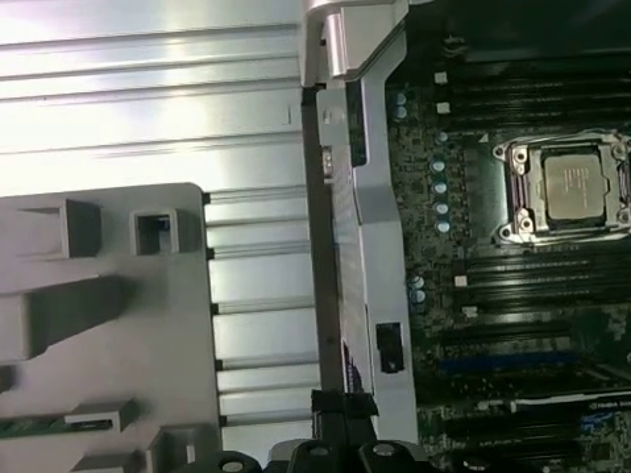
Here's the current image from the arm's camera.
How far is the point at (378, 241) from me, looking through this camera? [millimetres] Answer: Approx. 206 millimeters.
distance camera the point at (212, 227)
[millimetres] Answer: Approx. 373 millimeters.
Check which of the point at (490, 417) and the point at (4, 359) is farther from the camera. Answer: The point at (490, 417).
